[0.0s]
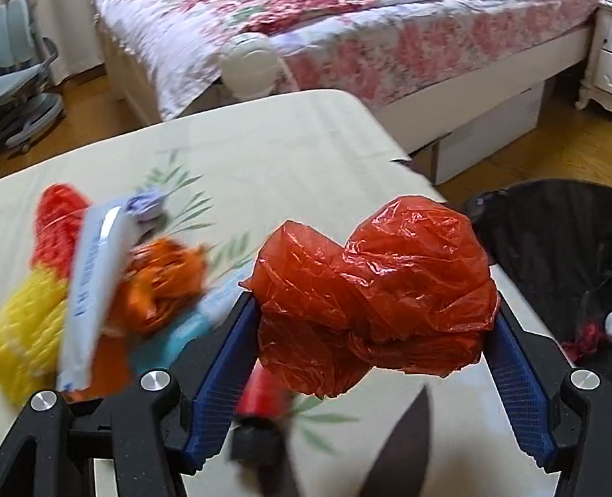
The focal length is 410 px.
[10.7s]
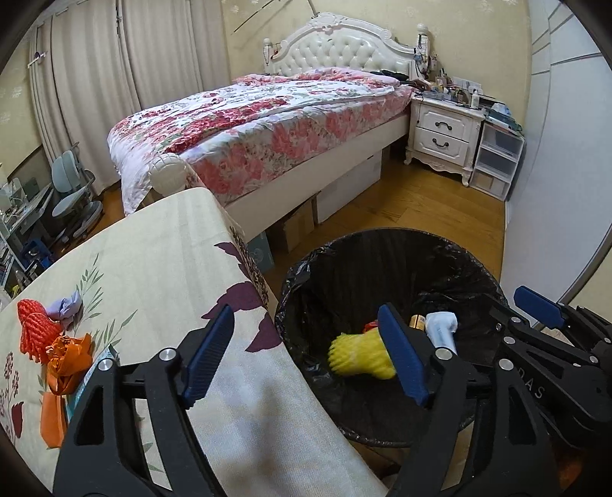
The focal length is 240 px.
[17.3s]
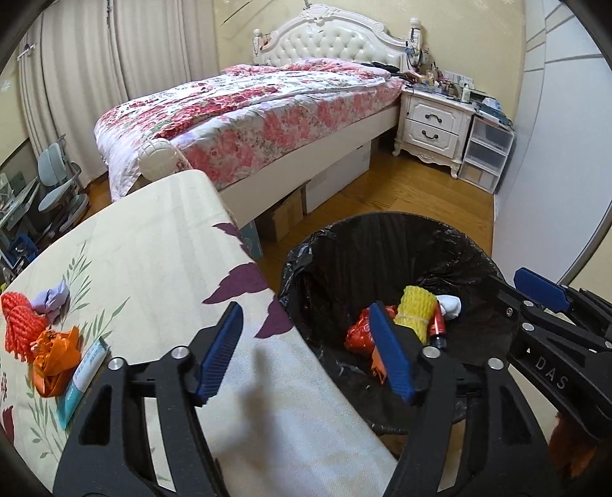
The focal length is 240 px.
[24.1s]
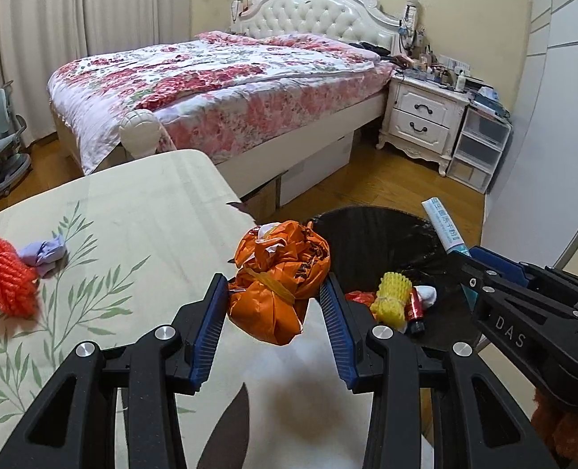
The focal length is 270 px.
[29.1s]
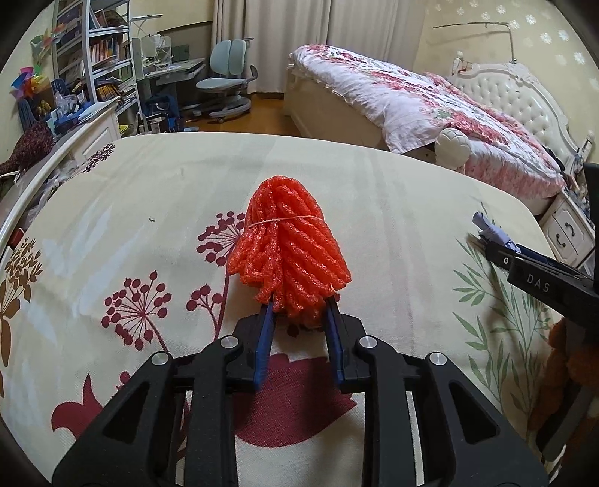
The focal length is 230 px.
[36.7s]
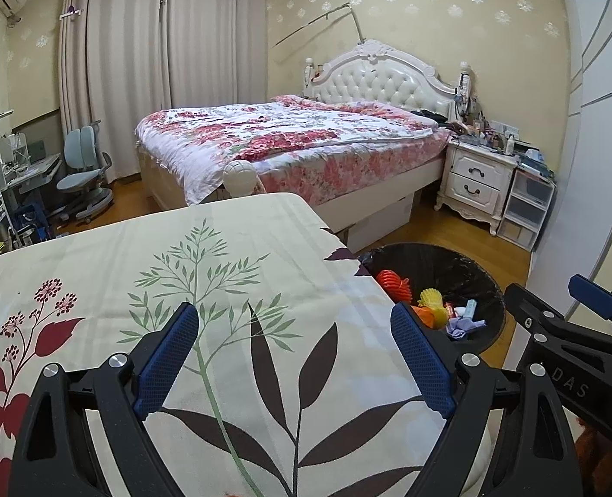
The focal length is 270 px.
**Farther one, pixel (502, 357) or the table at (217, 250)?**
Pixel (502, 357)

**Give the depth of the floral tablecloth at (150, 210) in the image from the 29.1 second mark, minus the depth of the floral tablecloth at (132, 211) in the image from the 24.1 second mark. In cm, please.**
-8.6 centimetres

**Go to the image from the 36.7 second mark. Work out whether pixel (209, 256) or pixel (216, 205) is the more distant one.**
Pixel (216, 205)

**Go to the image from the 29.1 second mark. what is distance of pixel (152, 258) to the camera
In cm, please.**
14.2 centimetres

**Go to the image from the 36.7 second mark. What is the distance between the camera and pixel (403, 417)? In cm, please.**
17.5 centimetres

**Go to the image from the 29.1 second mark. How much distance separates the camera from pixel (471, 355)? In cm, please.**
11.1 centimetres

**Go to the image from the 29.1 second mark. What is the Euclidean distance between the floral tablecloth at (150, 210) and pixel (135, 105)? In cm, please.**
182.3 centimetres

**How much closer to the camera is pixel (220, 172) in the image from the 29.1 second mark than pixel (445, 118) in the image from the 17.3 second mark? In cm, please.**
103.3 centimetres

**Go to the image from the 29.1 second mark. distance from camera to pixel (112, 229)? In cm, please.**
15.4 centimetres

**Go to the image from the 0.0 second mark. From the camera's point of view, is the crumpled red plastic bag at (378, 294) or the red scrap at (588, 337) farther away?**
The red scrap

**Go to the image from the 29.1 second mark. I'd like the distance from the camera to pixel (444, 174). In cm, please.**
26.2 centimetres

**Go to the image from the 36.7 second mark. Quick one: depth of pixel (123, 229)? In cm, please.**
39.5 centimetres

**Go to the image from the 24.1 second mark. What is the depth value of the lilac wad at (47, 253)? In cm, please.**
18.0 centimetres

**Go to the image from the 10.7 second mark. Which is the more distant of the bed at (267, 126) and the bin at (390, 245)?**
The bed

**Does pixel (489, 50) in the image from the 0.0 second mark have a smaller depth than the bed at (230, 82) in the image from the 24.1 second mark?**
No

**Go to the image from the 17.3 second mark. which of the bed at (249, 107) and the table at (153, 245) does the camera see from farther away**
The bed

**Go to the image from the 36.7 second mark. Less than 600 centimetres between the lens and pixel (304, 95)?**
Yes

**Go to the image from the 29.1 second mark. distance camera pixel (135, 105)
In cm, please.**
119.1 centimetres

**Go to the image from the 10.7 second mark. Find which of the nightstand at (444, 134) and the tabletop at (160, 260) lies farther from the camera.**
The nightstand

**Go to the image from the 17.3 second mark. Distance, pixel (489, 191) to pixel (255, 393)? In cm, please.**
195.7 centimetres

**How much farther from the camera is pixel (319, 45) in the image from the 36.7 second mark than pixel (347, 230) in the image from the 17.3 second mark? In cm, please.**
217.5 centimetres

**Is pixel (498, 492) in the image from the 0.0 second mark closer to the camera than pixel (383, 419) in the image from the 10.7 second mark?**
Yes

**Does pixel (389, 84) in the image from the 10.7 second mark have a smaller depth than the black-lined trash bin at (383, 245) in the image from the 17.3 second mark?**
No

